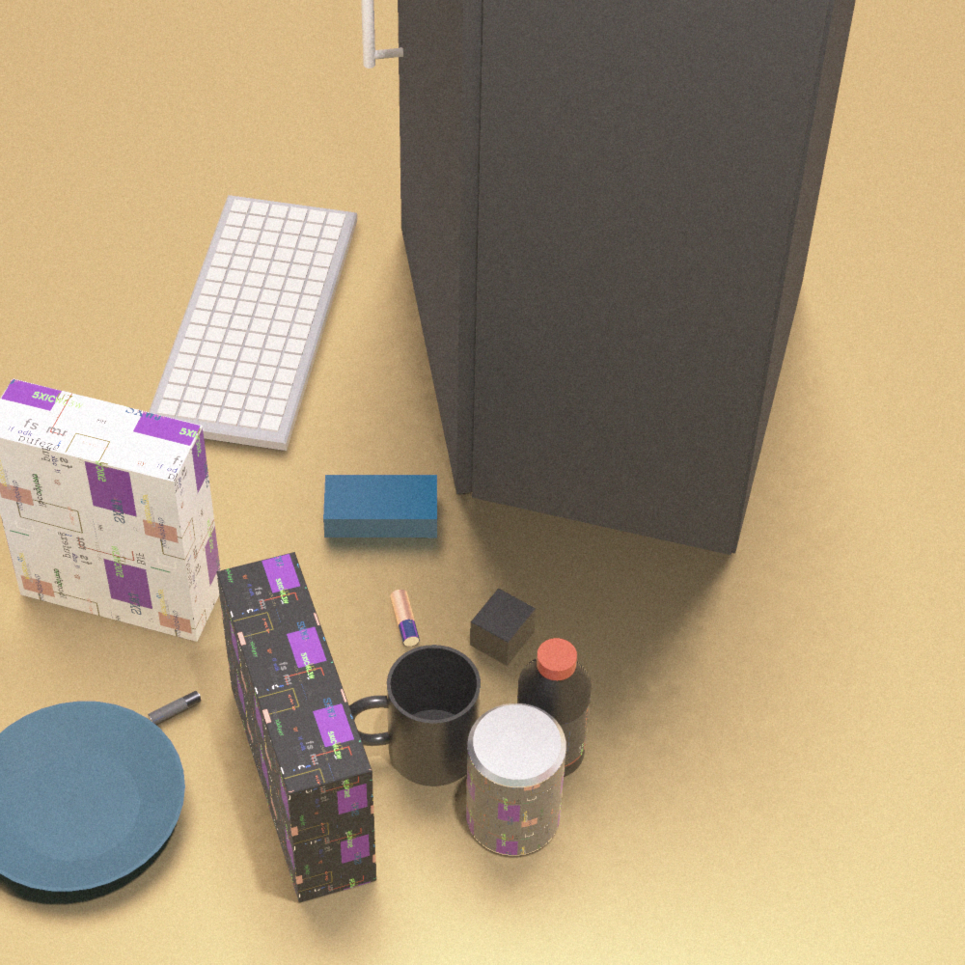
Along the viewing direction, how far away is the block located at [502, 626]? A rough figure will do.
6 feet
Range to the keyboard located at [256, 320]? A rough figure will do.
7 feet
Does pixel [63, 295] lie farther from the camera than the can located at [514, 779]? (Y/N)
Y
Looking at this photo, what's the depth of the battery located at [404, 618]? A rough figure will do.
6 feet
